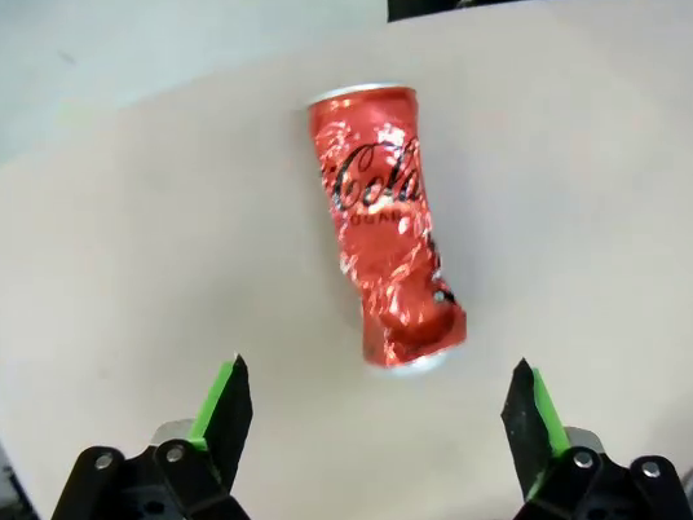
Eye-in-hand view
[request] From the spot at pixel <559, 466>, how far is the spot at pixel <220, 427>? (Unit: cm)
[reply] 9
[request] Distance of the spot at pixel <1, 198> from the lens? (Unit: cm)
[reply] 21
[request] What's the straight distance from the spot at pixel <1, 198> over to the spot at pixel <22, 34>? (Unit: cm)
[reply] 121
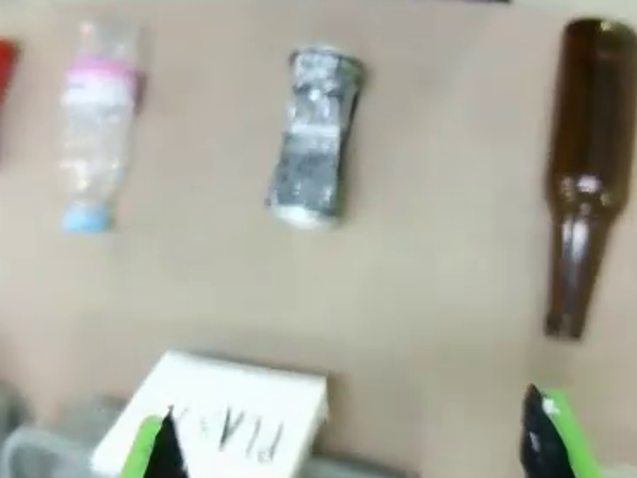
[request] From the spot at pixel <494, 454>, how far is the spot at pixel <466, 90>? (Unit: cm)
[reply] 22
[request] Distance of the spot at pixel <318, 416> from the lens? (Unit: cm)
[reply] 34
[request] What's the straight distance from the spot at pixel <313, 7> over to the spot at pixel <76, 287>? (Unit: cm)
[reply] 27
